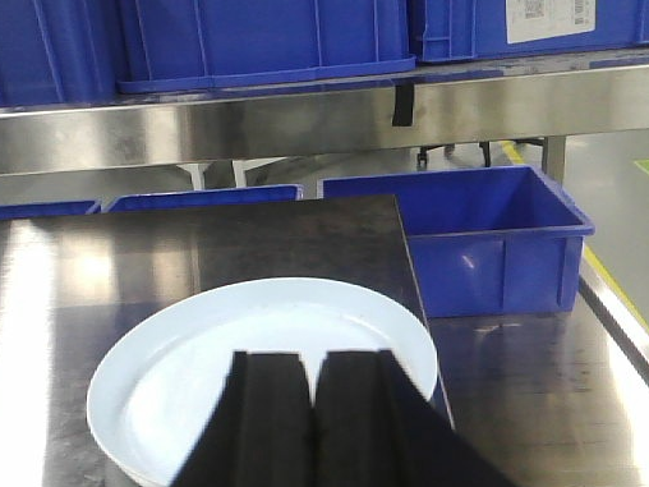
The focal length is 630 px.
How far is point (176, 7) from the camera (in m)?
0.734
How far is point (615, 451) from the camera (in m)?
0.824
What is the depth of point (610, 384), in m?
0.950
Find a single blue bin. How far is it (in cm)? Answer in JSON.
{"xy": [475, 239], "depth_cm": 108.0}
